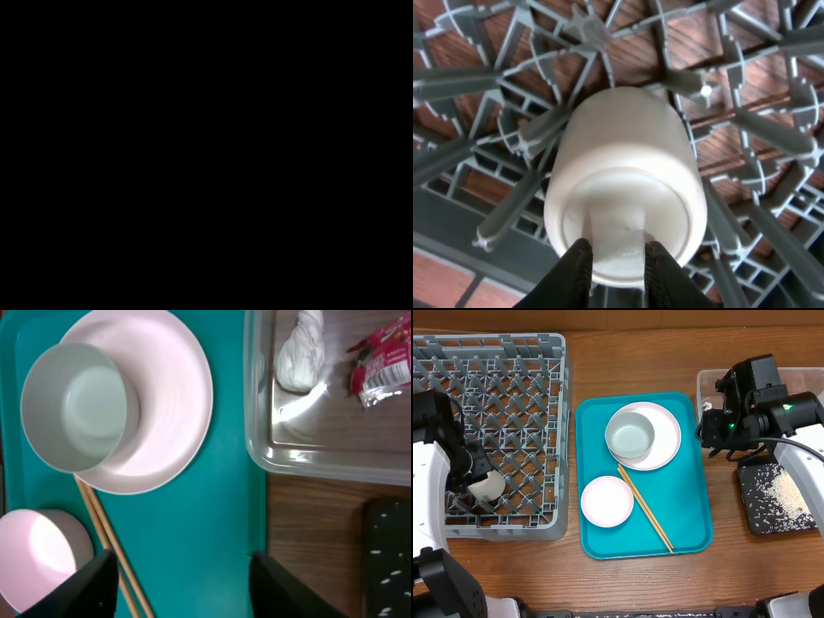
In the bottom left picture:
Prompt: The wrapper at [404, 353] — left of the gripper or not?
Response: nope

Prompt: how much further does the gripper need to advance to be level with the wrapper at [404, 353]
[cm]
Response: 15.7 centimetres in the pointing direction.

